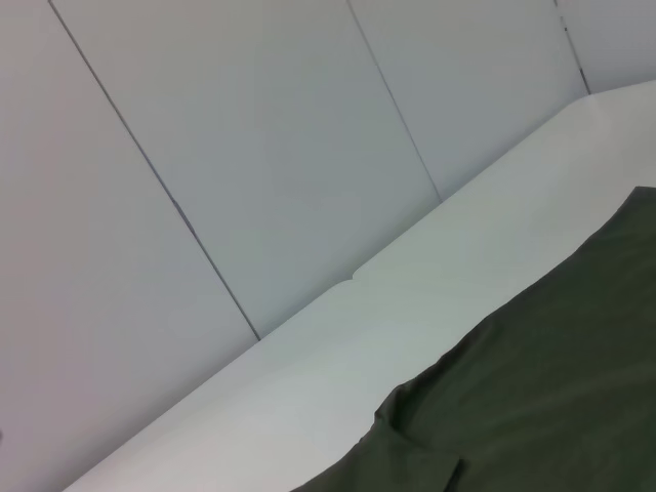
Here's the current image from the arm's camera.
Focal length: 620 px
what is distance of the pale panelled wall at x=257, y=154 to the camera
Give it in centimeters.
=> 88.3 centimeters
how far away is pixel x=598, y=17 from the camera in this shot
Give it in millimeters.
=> 1055 millimeters
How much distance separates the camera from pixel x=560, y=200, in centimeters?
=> 78.9 centimeters
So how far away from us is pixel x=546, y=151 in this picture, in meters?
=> 0.980 meters
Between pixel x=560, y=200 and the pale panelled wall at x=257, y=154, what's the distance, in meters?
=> 0.411 meters
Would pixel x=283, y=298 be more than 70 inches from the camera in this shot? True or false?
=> False
